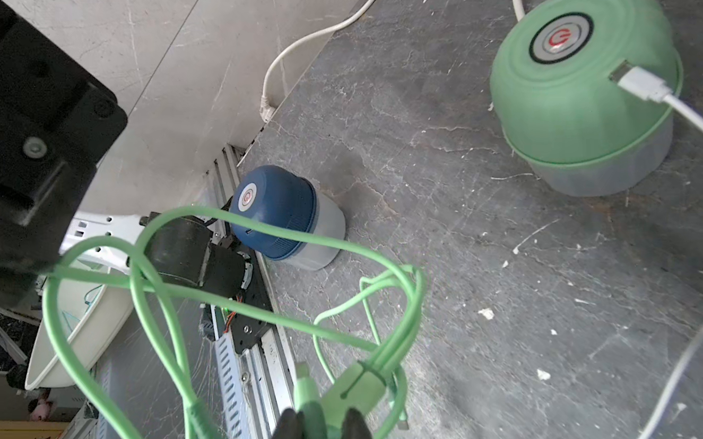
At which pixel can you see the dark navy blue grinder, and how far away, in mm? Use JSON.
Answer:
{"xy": [275, 210], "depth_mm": 343}

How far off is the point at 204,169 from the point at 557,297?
67.3cm

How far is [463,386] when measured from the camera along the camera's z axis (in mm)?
276

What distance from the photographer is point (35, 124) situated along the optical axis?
12.8cm

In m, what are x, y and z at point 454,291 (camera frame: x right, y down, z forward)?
(0.085, 0.057, 0.306)

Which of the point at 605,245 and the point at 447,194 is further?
the point at 447,194

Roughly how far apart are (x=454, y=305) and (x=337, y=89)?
346 millimetres

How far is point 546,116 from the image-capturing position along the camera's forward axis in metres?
0.198

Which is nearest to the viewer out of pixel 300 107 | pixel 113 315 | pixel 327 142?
pixel 327 142

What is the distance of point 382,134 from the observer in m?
0.431

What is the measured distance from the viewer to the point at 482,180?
32.7 cm

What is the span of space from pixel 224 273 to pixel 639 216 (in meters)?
0.420

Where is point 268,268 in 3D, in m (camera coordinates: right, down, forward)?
(-0.116, 0.063, 0.483)

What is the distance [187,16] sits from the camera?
1.851 ft

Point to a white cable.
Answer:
(639, 83)

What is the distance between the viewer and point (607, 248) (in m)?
0.252

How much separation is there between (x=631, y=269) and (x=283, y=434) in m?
0.250

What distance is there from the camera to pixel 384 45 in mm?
490
